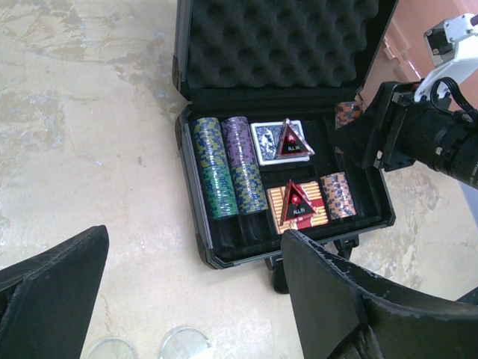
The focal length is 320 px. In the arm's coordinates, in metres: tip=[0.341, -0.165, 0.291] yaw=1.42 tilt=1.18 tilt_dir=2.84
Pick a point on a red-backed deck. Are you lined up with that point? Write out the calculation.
Red-backed deck: at (279, 210)
Going straight down, the gripper lands at: (127, 265)
Offset right in the image ≈ 0.202 m
Offset up in the image ≈ 0.079 m
Image right, in the arm's axes = (cos(yaw), sin(yaw)) = (cos(1.42), sin(1.42)) = (0.150, 0.989)
Image up, in the arm's axes = (-sin(yaw), cos(yaw)) = (-0.989, 0.150)
Move = offset right * image right + offset up * image up = 0.202 * (0.150, 0.989) + 0.079 * (-0.989, 0.150) = (-0.048, 0.212) m
New position = tip + move = (0.341, -0.165) + (-0.048, 0.212) = (0.293, 0.047) m
Length of the move = sqrt((-0.048)^2 + 0.212^2) = 0.217 m
Lined up (within 0.02 m)? 0.217 >= 0.02, so no
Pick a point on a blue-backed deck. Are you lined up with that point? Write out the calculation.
Blue-backed deck: at (264, 141)
Going straight down, the gripper lands at: (127, 265)
Offset right in the image ≈ 0.183 m
Offset up in the image ≈ 0.183 m
Image right, in the arm's axes = (cos(yaw), sin(yaw)) = (cos(1.42), sin(1.42)) = (0.150, 0.989)
Image up, in the arm's axes = (-sin(yaw), cos(yaw)) = (-0.989, 0.150)
Move = offset right * image right + offset up * image up = 0.183 * (0.150, 0.989) + 0.183 * (-0.989, 0.150) = (-0.154, 0.208) m
New position = tip + move = (0.341, -0.165) + (-0.154, 0.208) = (0.187, 0.043) m
Length of the move = sqrt((-0.154)^2 + 0.208^2) = 0.259 m
Lined up (within 0.02 m)? 0.259 >= 0.02, so no
